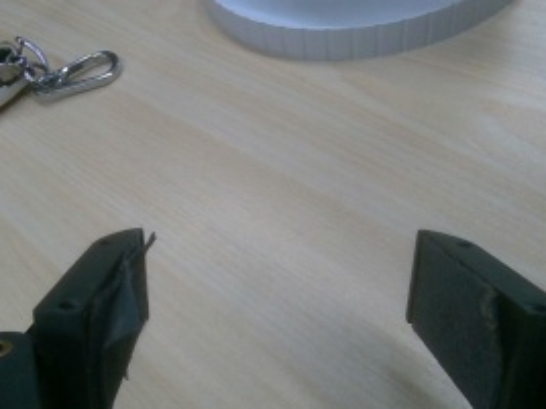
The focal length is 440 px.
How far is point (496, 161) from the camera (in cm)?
15.1
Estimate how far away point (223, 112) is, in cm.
19.4
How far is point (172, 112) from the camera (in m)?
0.20
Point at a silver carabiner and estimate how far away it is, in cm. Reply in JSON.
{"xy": [60, 84], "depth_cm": 22.4}
